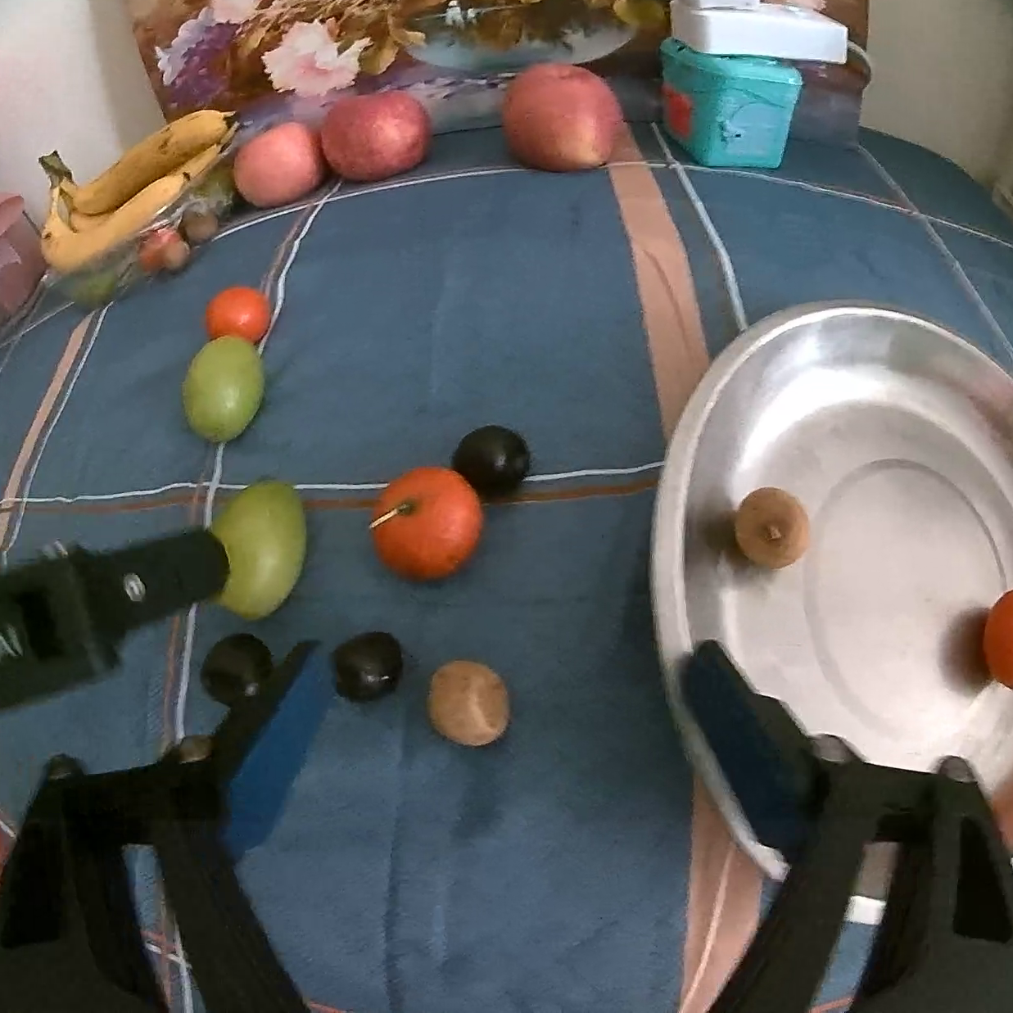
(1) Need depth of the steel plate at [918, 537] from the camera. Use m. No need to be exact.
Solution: 0.15 meters.
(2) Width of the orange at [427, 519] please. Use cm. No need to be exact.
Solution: 4 centimeters.
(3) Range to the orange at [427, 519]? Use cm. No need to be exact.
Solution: 15 centimeters.
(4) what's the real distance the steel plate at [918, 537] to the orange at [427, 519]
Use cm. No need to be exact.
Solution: 19 centimeters.
